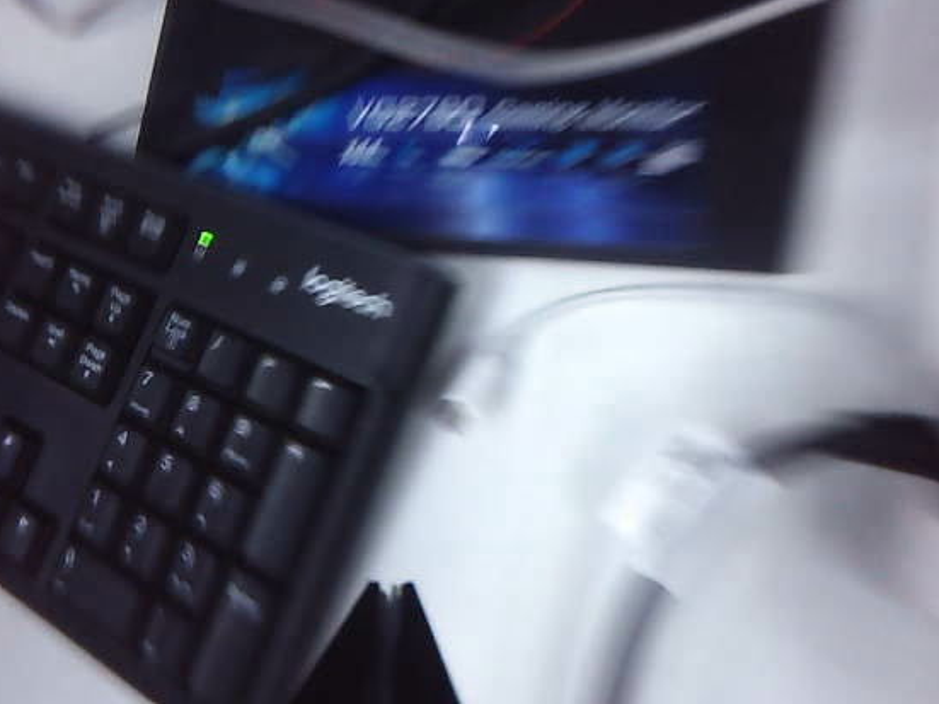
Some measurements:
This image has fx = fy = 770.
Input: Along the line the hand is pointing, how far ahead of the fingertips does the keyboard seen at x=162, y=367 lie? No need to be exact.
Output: Approx. 13 cm
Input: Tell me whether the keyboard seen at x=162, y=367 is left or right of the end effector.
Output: Left
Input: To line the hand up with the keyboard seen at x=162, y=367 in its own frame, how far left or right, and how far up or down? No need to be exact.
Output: Left: 8 cm and down: 6 cm
